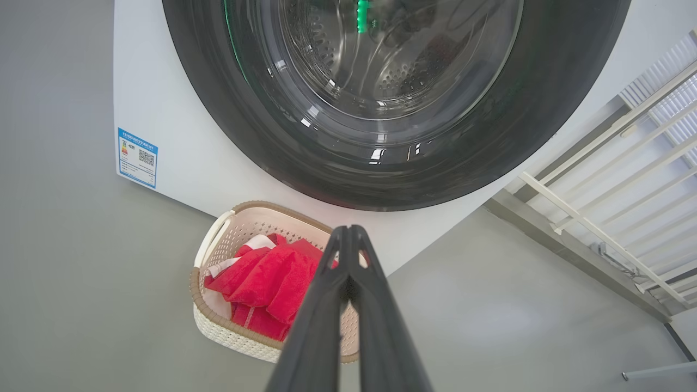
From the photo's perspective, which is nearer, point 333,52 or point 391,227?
point 333,52

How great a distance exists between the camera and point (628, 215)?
1.446m

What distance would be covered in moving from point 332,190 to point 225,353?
12.42 inches

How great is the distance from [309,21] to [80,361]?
54.7cm

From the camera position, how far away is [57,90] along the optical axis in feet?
1.881

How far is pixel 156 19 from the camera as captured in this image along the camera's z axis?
0.322 m

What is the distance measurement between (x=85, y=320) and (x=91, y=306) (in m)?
0.021

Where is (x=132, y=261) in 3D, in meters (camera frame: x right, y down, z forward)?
(-0.369, 0.125, 0.439)

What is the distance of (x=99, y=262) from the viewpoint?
41.3cm

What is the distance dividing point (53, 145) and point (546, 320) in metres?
1.562

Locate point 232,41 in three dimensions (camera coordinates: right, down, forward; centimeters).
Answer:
(-14.0, -17.6, 31.2)

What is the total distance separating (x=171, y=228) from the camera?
510mm

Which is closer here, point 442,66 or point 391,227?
point 442,66

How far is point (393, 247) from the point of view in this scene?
21.66 inches

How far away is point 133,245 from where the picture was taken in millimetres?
456

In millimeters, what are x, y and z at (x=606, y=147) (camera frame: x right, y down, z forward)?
(1299, -209, 1291)

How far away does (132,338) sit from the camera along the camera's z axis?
1.226 ft

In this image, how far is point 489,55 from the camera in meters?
0.315

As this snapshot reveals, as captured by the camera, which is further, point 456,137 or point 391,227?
point 391,227

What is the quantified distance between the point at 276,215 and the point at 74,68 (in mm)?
679

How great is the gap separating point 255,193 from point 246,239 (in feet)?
0.292
